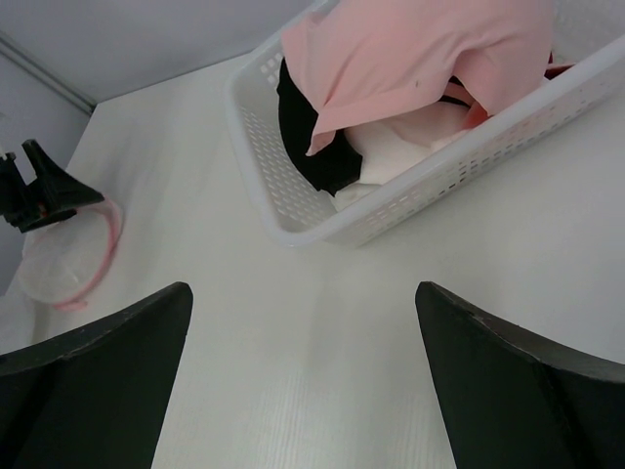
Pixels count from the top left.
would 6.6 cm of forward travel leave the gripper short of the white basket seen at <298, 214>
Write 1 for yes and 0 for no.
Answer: 1
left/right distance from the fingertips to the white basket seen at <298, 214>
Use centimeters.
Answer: left by 0.8 cm
